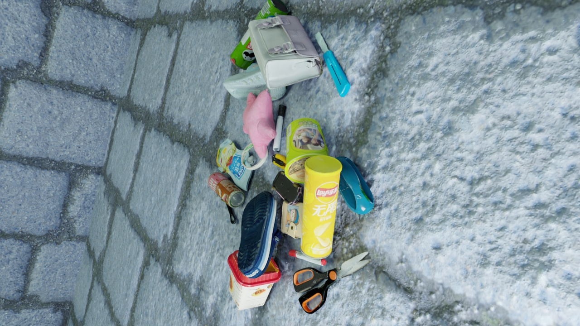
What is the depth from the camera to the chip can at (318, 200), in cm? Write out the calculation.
Edge pixels: (323, 155), (318, 258)
Physical size parallel to the image plane ~ 21.0 cm
Size in the image = sqrt((323 - 318)**2 + (258 - 155)**2) = 103 px
Focal length ~ 420 px
Depth = focal length * physical size / size in the image = 420 * 21.0 / 103 = 85.6 cm
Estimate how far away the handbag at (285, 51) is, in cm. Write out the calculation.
Edge pixels: (275, 16), (295, 83)
Physical size parallel to the image plane ~ 17.6 cm
Size in the image = sqrt((295 - 275)**2 + (83 - 16)**2) = 70 px
Depth = focal length * physical size / size in the image = 420 * 17.6 / 70 = 105.6 cm
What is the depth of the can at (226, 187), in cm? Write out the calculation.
Edge pixels: (209, 176), (242, 204)
Physical size parallel to the image plane ~ 13.1 cm
Size in the image = sqrt((242 - 209)**2 + (204 - 176)**2) = 43 px
Depth = focal length * physical size / size in the image = 420 * 13.1 / 43 = 128.0 cm
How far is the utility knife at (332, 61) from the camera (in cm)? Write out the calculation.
Edge pixels: (318, 32), (346, 94)
Physical size parallel to the image plane ~ 16.4 cm
Size in the image = sqrt((346 - 318)**2 + (94 - 32)**2) = 68 px
Depth = focal length * physical size / size in the image = 420 * 16.4 / 68 = 101.3 cm
